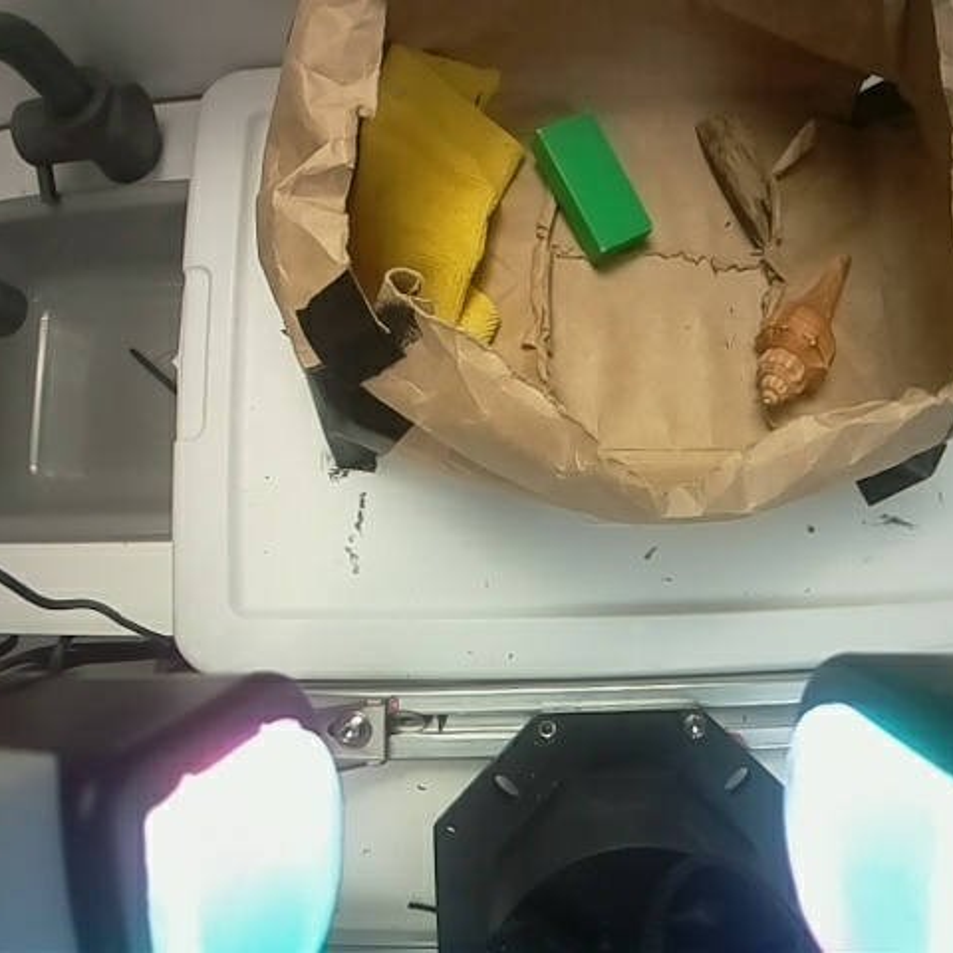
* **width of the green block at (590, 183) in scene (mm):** 32
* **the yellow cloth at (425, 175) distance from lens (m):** 0.267
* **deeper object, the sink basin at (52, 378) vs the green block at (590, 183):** sink basin
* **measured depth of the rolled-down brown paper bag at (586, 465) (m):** 0.162
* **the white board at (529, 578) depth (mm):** 282
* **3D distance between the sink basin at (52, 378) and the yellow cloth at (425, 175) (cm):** 28.1
